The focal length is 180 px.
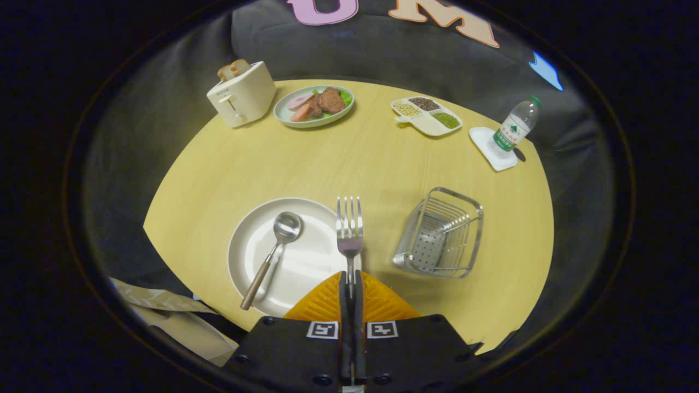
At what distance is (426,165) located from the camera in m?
0.32

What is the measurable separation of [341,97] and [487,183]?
0.43m

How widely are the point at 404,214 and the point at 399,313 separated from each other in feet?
0.73

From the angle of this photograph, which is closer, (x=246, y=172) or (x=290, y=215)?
(x=290, y=215)

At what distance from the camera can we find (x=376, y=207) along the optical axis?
29.5 centimetres

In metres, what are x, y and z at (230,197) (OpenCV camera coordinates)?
(-0.259, -0.014, 0.313)

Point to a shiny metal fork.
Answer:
(350,232)

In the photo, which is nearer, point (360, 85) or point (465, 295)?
point (465, 295)

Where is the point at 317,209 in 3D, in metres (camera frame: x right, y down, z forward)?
(-0.055, 0.010, 0.271)

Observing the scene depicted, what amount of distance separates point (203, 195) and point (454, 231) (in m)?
0.54

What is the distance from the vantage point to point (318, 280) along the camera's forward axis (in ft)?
0.80

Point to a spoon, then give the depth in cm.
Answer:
(287, 227), 26.7 cm

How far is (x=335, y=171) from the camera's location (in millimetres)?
327

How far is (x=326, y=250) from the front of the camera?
259 mm

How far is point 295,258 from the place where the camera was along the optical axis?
0.26m

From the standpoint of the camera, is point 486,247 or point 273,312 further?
point 486,247

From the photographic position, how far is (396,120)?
37.7 centimetres

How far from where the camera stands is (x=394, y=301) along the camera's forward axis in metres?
0.09

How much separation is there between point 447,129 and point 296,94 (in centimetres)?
43.1

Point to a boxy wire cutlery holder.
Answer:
(440, 233)
